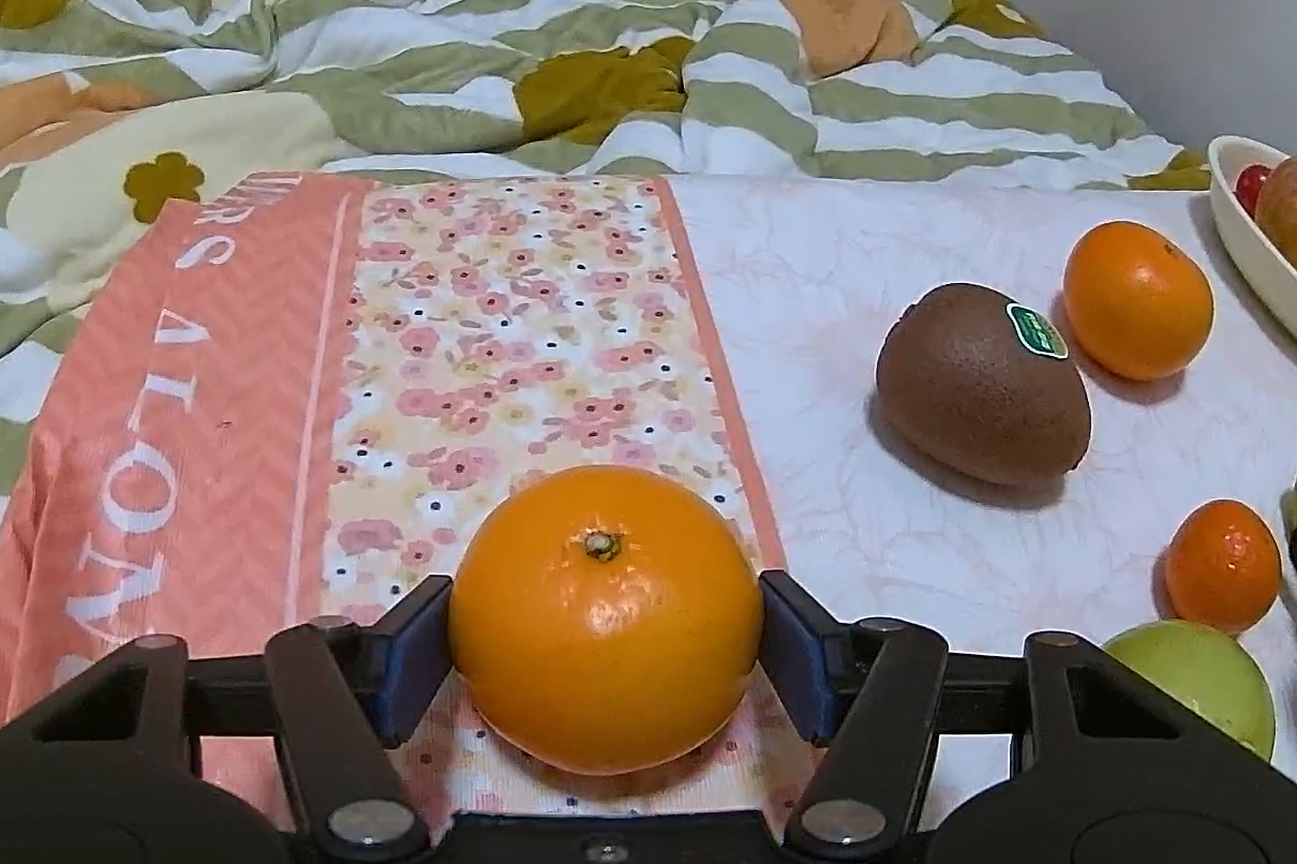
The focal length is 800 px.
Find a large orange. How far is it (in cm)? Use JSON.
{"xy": [605, 683], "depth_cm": 12.0}
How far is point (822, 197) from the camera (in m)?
0.290
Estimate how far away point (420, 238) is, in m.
0.256
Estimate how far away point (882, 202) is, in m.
0.293
